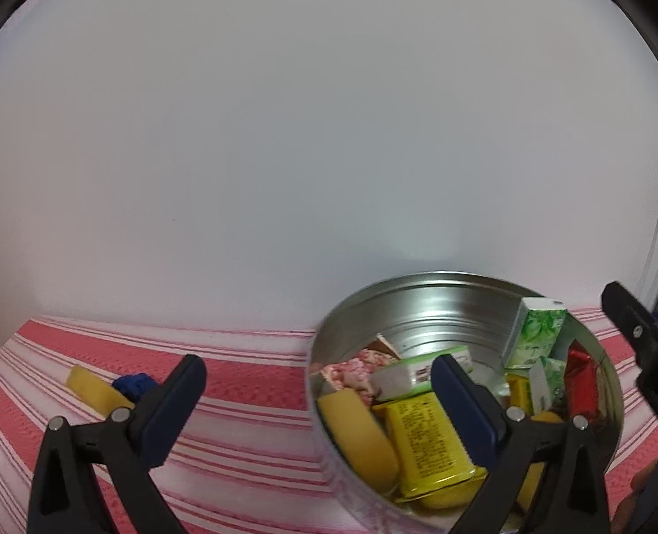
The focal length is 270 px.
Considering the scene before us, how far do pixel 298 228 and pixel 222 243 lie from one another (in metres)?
0.082

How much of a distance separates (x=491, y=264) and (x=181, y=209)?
0.360m

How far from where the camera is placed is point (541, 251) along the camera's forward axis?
11.15 inches

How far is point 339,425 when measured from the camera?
0.407 feet

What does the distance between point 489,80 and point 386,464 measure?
331 mm

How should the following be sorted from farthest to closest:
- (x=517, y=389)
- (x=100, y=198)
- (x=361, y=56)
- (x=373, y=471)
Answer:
1. (x=100, y=198)
2. (x=361, y=56)
3. (x=517, y=389)
4. (x=373, y=471)

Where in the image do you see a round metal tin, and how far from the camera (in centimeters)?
(418, 300), 26.0 centimeters

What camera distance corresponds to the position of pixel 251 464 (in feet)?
0.492

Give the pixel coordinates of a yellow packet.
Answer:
(427, 450)

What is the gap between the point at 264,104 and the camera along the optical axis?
0.212 meters

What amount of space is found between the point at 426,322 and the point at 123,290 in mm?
383

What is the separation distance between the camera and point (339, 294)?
0.298 metres

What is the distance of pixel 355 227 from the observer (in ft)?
0.878

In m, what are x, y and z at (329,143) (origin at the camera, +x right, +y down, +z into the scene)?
(0.001, -0.114, 0.231)

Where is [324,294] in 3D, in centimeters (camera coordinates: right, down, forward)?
(-0.5, 3.0, 29.8)

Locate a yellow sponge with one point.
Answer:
[91,391]

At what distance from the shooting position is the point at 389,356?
0.720 ft

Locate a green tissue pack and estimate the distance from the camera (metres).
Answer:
(533, 336), 0.174 metres

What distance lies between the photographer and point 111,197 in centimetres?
23.8

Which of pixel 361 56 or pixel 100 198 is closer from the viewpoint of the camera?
pixel 361 56
